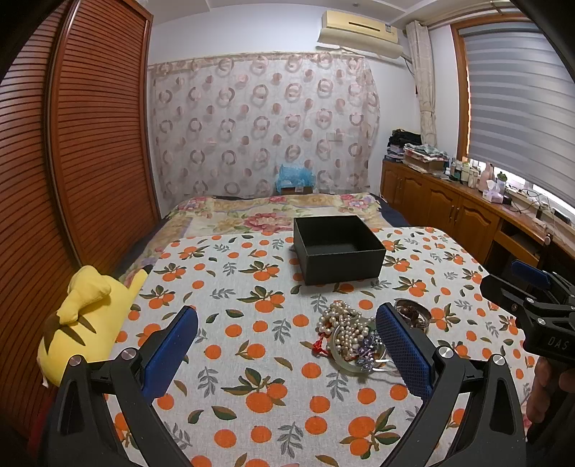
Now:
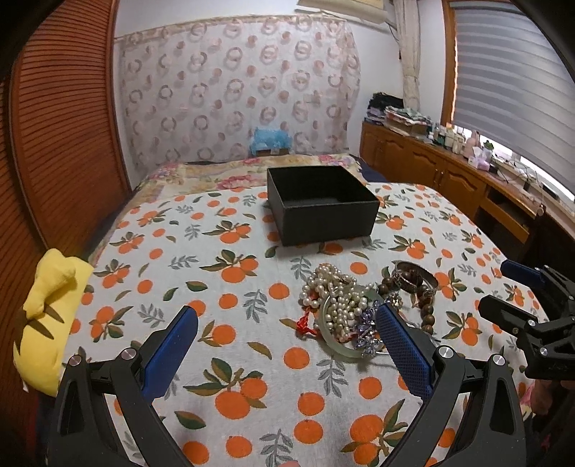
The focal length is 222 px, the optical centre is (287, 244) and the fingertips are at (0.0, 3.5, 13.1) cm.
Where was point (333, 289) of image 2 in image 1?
[342, 320]
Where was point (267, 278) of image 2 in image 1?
[292, 311]
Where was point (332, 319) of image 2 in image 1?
[340, 342]
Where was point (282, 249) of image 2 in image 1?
[305, 287]
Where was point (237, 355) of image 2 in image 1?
[265, 366]
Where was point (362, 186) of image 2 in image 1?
[372, 235]
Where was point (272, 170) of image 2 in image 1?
[298, 220]
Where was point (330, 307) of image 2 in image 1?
[339, 334]
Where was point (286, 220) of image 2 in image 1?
[309, 264]
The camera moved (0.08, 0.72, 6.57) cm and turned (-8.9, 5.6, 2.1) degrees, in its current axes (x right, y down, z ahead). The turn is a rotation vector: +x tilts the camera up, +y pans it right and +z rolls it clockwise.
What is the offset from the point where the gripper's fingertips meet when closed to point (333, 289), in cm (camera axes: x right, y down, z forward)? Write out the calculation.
In image 1: (342, 320)
Lens distortion: too large to triangulate
Depth ≈ 20.5 cm
Right of the camera ≈ 4.4 cm
Down from the camera ≈ 4.3 cm
From the fingertips = (right, down, depth) - fingertips = (4.4, 4.3, 20.5) - (0.0, 3.5, 13.1) = (4.4, 0.8, 7.4) cm
Is that point where the fingertips would close? no
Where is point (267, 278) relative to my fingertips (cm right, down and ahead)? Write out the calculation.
In image 1: (292, 311)
Lens distortion: small
Without the rotation = (292, 311) rotated by (8.9, -5.6, -2.1) degrees = (272, 275)
Disparity in x = 272 - 267 = 5 px, too small to triangulate
Depth ≈ 23.7 cm
Right of the camera = (x - centre x) × depth / focal length = (267 - 287) × 23.7 / 222 = -2.1 cm
Down from the camera = (y - centre y) × depth / focal length = (278 - 244) × 23.7 / 222 = 3.6 cm
From the fingertips = (right, down, depth) - fingertips = (-2.1, 3.6, 23.7) - (0.0, 3.5, 13.1) = (-2.1, 0.1, 10.6) cm
Is that point where the fingertips would close? no
